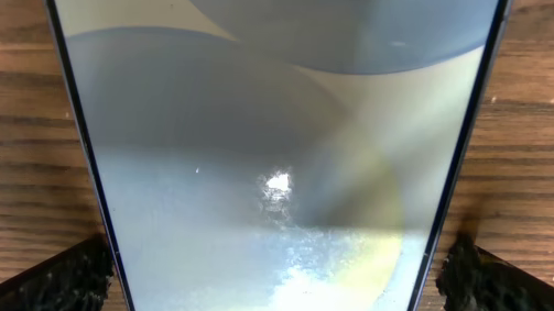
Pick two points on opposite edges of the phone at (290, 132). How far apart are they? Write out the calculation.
Real span ≈ 8.4 cm
Opposite edges: (80, 132), (470, 132)
Span in pixels = 470 - 80 = 390 px
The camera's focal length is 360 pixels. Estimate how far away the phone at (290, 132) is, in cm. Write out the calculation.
Depth = focal length * real span / span in pixels = 360 * 8.4 / 390 = 7.8 cm
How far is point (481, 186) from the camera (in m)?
0.084
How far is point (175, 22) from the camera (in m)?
0.064
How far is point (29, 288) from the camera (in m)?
0.068
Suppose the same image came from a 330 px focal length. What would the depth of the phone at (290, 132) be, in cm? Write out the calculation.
Depth = focal length * real span / span in pixels = 330 * 8.4 / 390 = 7.1 cm
